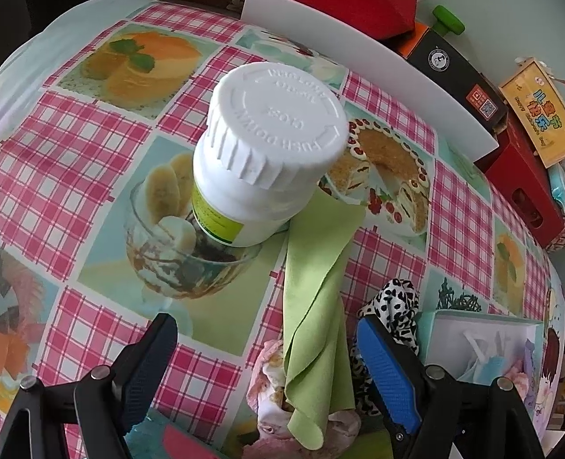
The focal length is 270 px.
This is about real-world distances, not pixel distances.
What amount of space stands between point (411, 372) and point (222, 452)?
133mm

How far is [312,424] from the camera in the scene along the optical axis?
0.314ft

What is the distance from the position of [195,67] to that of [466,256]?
0.318 m

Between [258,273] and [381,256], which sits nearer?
[258,273]

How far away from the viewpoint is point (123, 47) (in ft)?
0.600

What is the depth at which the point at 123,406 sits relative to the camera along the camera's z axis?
0.179 ft

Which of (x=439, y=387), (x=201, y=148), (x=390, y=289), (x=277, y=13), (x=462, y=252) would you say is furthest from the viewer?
(x=277, y=13)

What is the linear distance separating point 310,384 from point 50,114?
0.262m

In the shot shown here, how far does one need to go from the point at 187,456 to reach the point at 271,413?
0.164ft

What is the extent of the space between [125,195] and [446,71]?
1.233 feet

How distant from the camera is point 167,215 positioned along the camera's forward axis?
0.527 feet

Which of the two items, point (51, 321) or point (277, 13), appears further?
point (277, 13)

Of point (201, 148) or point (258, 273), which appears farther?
point (258, 273)

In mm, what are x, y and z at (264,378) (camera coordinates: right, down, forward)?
(-9, 82, 134)

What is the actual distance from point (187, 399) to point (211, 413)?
17 millimetres

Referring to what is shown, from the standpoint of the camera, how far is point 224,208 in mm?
111

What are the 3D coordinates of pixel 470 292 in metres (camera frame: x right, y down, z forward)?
(0.195, 0.061, 0.226)

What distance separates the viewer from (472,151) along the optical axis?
32.8 cm

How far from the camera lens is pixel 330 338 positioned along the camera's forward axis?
0.132 m

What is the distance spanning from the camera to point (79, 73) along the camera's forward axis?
16.1 cm

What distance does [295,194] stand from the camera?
10.2 centimetres

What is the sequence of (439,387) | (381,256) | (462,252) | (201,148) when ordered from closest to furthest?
(439,387), (201,148), (381,256), (462,252)

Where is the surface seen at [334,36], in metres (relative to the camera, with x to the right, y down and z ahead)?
(0.068, -0.239, 0.269)
